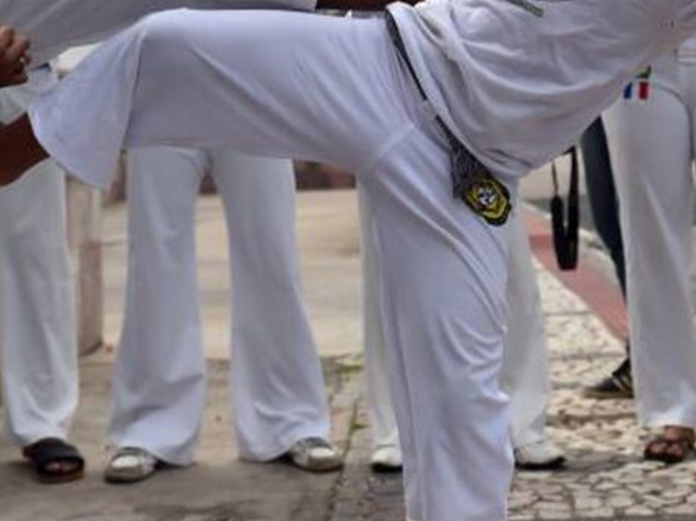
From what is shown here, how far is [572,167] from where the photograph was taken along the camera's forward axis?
4.42 m

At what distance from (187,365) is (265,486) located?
20.0 inches

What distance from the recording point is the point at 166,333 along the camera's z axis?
4.83m

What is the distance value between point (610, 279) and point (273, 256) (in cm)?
529

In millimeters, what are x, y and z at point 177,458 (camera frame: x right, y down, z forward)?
(-503, 583, 4775)

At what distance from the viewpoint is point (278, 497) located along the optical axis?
14.4 ft

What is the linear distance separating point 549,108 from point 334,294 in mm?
6831

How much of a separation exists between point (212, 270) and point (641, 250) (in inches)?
249

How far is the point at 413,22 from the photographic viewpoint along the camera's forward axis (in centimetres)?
306

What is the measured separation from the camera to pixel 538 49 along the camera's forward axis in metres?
3.04

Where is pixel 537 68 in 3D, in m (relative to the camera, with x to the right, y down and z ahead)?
(0.35, -0.36, 3.05)

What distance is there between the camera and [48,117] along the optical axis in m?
2.86

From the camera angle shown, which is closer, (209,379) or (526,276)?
(526,276)

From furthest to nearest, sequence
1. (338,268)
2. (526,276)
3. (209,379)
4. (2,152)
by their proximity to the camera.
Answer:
(338,268), (209,379), (526,276), (2,152)

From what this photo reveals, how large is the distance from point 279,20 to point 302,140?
0.74ft

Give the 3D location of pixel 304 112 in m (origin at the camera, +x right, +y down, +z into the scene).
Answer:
(-0.08, -0.27, 2.95)

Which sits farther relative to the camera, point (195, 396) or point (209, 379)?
point (209, 379)

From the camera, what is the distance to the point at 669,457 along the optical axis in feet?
15.3

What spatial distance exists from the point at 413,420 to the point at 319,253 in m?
9.54

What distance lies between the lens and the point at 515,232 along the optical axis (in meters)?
4.66

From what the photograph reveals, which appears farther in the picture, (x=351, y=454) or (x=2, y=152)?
(x=351, y=454)

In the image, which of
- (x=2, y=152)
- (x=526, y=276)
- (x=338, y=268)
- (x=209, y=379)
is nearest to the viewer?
(x=2, y=152)

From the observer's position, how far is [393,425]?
4.74 meters
